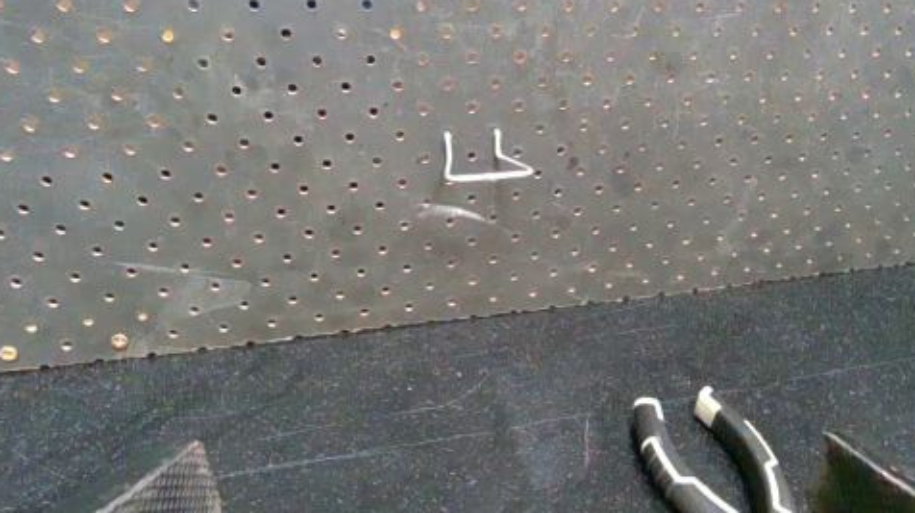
Input: Moving forward 16 cm along where it's aimed, does the hand stay short of the perforated pegboard at column 189, row 73?
1) No
2) Yes
Output: 2
Input: Please state the horizontal and vertical adjustment that aligns the gripper's axis with the perforated pegboard at column 189, row 73.
1) right by 16.0 cm; up by 1.6 cm
2) left by 16.0 cm; up by 1.6 cm
Output: 2
